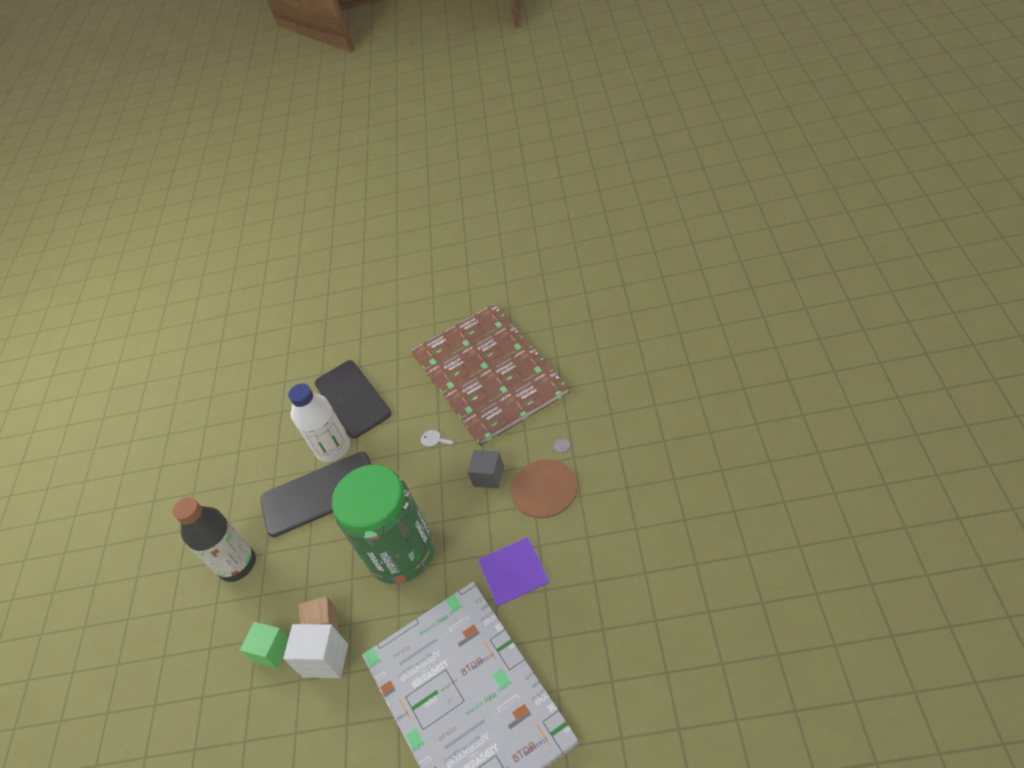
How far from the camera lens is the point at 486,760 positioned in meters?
0.878

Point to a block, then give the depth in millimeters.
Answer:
[316,651], 942 millimeters

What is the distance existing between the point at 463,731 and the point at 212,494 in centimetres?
51.4

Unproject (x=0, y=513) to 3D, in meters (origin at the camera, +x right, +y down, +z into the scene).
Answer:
(-0.750, 0.190, 1.241)

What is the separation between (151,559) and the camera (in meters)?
1.137

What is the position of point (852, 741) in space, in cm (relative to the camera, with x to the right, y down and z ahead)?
(33.6, 35.3, 83.4)

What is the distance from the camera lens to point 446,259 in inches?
55.55

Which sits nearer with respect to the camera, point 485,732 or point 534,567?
point 485,732

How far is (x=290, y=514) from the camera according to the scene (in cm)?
113.0

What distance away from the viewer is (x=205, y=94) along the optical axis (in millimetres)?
1937

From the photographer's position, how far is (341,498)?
96.4cm

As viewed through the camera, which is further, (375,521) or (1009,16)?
(1009,16)

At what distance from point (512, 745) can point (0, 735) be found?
24.79 inches

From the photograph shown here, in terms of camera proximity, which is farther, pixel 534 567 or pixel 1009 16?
pixel 1009 16

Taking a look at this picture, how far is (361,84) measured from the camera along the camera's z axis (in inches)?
72.08

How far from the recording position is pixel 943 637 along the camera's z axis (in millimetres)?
880

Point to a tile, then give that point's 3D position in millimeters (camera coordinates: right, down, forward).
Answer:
[513,571], at (2, 226, 1020)

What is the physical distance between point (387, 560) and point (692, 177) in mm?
835

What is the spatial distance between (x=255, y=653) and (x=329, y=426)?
1.002ft
